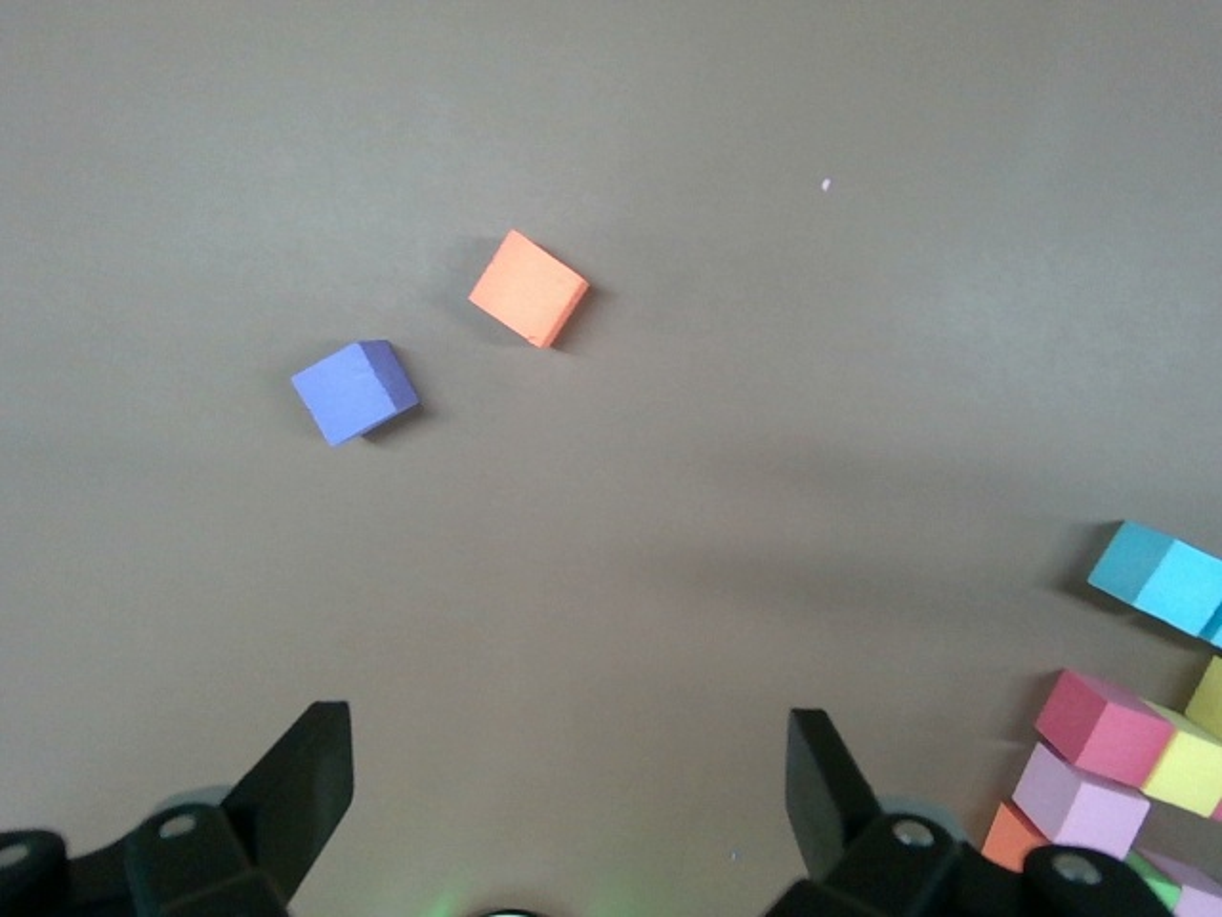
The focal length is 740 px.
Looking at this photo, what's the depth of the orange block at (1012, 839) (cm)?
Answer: 63.8 cm
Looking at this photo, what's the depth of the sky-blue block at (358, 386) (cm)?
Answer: 55.2 cm
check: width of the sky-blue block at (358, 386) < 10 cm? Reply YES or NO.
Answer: YES
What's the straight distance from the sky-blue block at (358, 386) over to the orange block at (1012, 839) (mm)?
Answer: 667 mm
